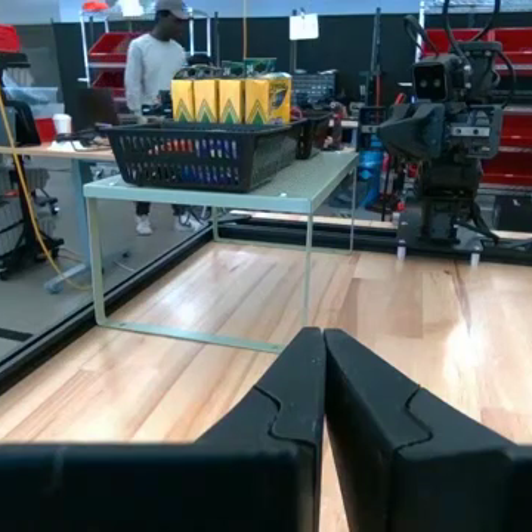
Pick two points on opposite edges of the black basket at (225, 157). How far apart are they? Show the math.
Actual span ≈ 5.7 cm
Edge pixels: (200, 188), (202, 125)
Apparent span = √((202 − 200)² + (188 − 125)²) = 63 px
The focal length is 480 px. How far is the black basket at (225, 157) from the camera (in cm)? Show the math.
Distance from the camera = focal length × actual span ÷ apparent span = 480 × 5.7 ÷ 63 = 43.4 cm
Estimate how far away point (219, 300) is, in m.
0.58
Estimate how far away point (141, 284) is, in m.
0.60
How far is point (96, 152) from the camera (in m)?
2.18
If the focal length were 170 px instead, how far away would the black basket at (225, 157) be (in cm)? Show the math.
Distance from the camera = focal length × actual span ÷ apparent span = 170 × 5.7 ÷ 63 = 15.4 cm
